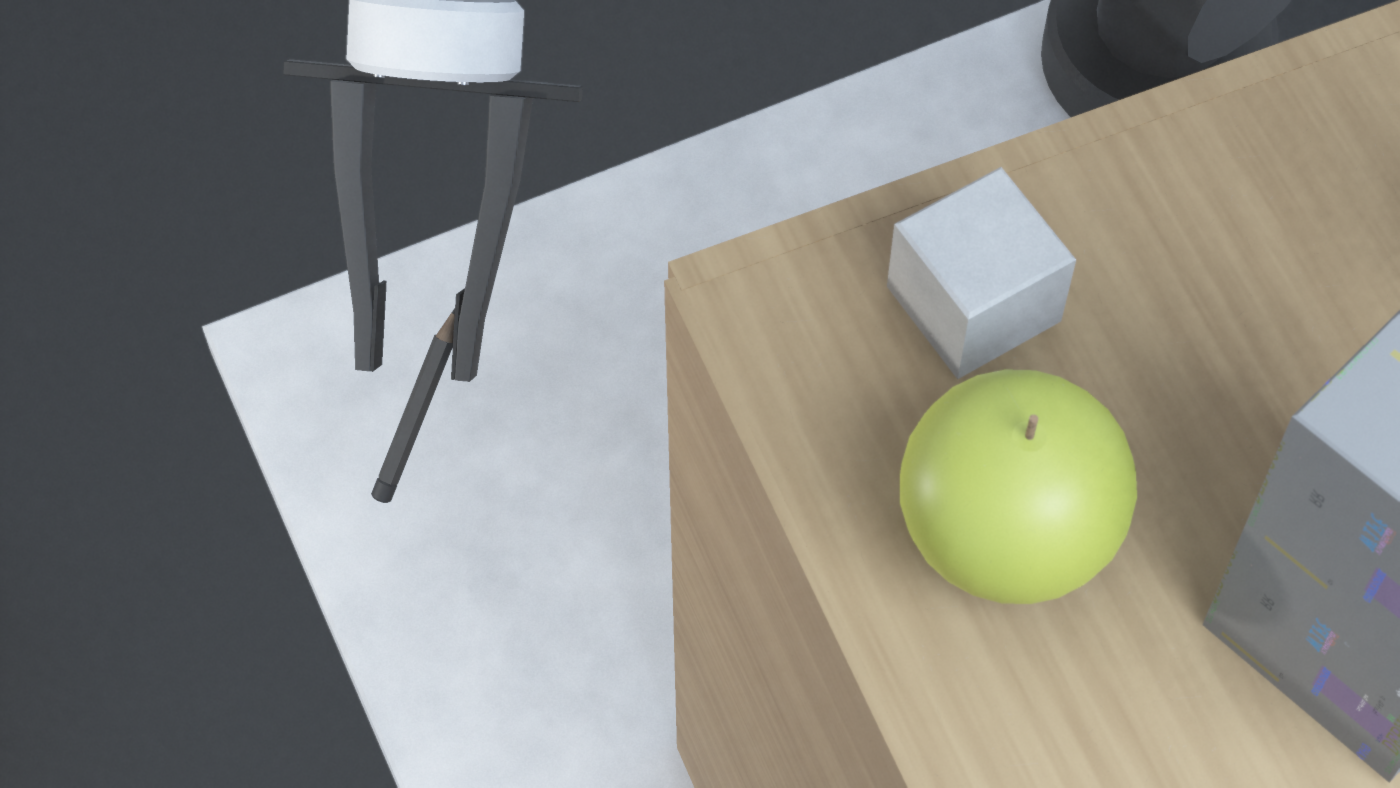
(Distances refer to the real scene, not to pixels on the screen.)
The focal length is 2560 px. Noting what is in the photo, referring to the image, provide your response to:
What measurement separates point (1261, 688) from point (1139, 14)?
58.3 centimetres

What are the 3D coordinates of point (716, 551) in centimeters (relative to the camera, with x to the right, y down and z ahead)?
(0.6, 5.3, 86.3)

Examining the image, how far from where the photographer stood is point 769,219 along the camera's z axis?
1.269 m

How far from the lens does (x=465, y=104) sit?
2.169 m

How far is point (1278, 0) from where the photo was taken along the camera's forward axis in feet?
4.015

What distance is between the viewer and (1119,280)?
30.80 inches

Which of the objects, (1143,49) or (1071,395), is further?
(1143,49)

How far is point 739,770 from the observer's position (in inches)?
38.78

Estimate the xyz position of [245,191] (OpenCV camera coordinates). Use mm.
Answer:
(-378, -169, 2127)

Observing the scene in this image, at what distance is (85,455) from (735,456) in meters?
1.332

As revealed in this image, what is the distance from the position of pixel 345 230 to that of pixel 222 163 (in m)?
1.138

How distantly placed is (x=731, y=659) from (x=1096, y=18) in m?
0.505

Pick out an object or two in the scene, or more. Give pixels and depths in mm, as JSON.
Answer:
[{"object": "pencil", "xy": [414, 412], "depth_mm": 1054}]

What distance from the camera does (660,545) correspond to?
1184 mm

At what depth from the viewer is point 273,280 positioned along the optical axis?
2086 mm

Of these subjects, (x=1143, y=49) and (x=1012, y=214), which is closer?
(x=1012, y=214)

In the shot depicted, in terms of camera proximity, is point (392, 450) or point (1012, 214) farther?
point (392, 450)

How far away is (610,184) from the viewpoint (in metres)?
1.279
